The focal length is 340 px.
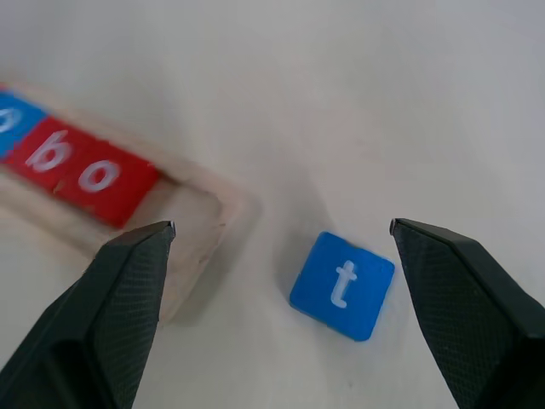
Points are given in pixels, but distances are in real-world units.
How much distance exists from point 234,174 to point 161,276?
7.4 centimetres

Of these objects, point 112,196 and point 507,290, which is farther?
point 112,196

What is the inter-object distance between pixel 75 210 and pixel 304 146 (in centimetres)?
10.7

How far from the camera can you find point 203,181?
156 mm

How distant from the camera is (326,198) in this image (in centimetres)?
15.2

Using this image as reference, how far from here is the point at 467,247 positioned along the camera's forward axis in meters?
0.07

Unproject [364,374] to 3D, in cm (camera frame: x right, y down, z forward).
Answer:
(3.6, 6.3, 12.4)

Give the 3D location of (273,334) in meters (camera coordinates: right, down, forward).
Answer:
(0.002, 0.050, 0.129)

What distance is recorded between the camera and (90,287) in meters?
0.06

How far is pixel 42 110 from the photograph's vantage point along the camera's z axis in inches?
6.37

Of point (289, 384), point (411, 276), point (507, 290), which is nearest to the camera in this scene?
point (507, 290)

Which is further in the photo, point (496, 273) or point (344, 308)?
point (344, 308)

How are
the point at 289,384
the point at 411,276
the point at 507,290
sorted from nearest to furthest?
the point at 507,290 → the point at 411,276 → the point at 289,384

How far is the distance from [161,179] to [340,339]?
0.339 feet

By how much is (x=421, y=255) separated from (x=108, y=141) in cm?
14.0

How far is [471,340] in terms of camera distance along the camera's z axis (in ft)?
0.22

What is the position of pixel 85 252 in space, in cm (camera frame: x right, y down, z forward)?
(-7.5, 2.0, 13.7)

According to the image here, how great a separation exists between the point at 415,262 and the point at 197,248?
0.09 metres

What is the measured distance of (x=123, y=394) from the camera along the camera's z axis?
0.07 metres

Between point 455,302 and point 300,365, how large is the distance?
0.240 feet

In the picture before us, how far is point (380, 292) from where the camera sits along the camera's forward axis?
0.13 meters

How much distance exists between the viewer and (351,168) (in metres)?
0.16

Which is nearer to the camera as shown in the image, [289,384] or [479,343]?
[479,343]
